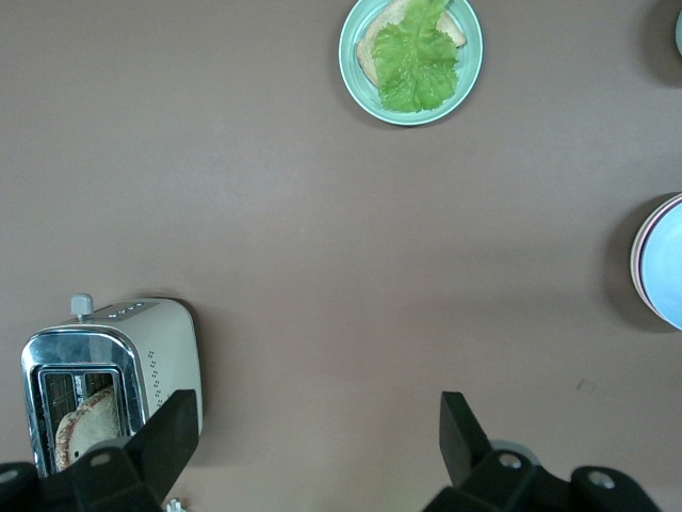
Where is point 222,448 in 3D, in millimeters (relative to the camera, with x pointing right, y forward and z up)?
(-205, 688, -315)

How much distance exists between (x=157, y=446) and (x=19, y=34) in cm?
77.0

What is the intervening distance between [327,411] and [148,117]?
0.536m

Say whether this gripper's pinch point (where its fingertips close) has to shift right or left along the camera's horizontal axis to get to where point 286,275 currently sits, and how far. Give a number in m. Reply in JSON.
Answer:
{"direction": "left", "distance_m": 0.080}

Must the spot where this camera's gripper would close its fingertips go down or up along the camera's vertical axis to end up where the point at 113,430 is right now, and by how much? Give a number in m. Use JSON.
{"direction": "down", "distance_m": 0.149}

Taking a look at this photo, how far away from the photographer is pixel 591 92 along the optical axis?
0.583 meters

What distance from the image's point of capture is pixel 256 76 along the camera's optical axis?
0.607 meters

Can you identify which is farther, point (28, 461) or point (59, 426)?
point (28, 461)

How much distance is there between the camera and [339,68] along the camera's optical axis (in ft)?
1.967

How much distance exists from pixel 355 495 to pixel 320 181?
0.516 meters

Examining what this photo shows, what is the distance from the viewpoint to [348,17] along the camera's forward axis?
574 mm

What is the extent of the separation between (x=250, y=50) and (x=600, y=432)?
794 millimetres

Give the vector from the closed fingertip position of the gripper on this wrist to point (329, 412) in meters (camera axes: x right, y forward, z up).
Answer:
(-0.013, 0.504, -0.183)

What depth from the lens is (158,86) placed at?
0.617m

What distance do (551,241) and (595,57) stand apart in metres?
0.265

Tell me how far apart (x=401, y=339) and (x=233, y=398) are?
290mm

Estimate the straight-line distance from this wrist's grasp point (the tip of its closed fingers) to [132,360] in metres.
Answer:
0.409

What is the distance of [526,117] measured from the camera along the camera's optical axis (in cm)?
59.3

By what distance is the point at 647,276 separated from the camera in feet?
1.857

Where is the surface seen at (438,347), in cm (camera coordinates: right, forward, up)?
(14.7, 64.3, -13.5)

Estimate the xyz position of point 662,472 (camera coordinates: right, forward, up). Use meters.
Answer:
(0.501, 0.648, -0.333)

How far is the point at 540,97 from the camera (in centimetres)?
58.8

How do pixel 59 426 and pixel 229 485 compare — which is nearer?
pixel 59 426

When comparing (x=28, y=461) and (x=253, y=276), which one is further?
(x=28, y=461)

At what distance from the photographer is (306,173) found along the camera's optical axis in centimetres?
62.1

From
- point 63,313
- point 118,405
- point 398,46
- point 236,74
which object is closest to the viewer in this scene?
point 118,405

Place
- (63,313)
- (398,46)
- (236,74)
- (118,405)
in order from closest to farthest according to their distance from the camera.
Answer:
(118,405) → (398,46) → (236,74) → (63,313)
